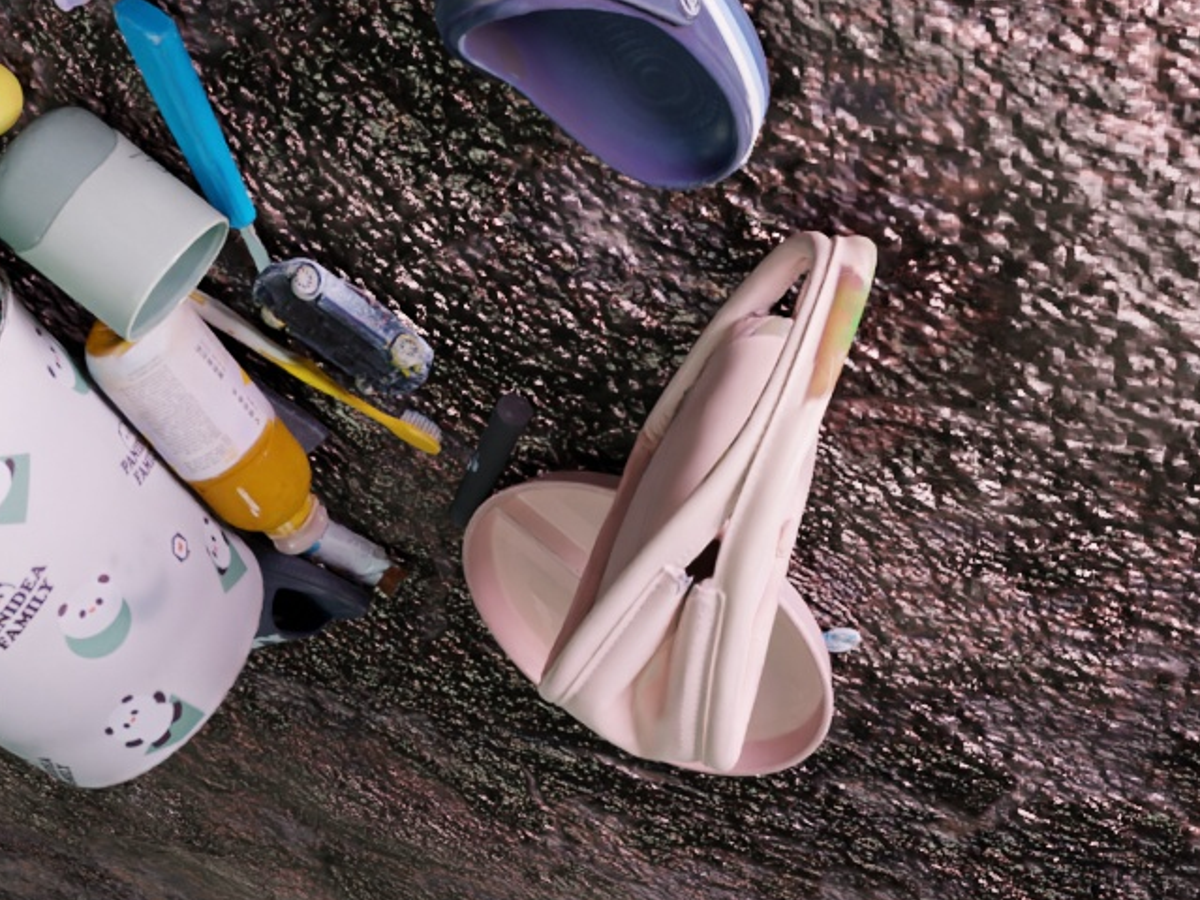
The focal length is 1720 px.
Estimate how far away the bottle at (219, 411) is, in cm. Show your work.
Edges: (103, 324), (285, 549)
Physical span across the view ~ 16.8 cm
Span in pixels = sqrt((285 - 103)**2 + (549 - 324)**2) = 289 px
Depth = focal length * physical span / span in pixels = 1720 * 16.8 / 289 = 100.0 cm
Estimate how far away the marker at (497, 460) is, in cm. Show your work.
Edges: (522, 395), (453, 526)
Physical span across the view ~ 8.4 cm
Span in pixels = sqrt((522 - 453)**2 + (526 - 395)**2) = 148 px
Depth = focal length * physical span / span in pixels = 1720 * 8.4 / 148 = 97.6 cm
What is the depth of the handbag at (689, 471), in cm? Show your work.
Edges: (791, 240), (648, 759)
Physical span across the view ~ 23.1 cm
Span in pixels = sqrt((791 - 648)**2 + (759 - 240)**2) = 538 px
Depth = focal length * physical span / span in pixels = 1720 * 23.1 / 538 = 73.9 cm
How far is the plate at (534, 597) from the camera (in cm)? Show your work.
Edges: (466, 527), (826, 734)
Physical span across the view ~ 23.8 cm
Span in pixels = sqrt((826 - 466)**2 + (734 - 527)**2) = 415 px
Depth = focal length * physical span / span in pixels = 1720 * 23.8 / 415 = 98.6 cm
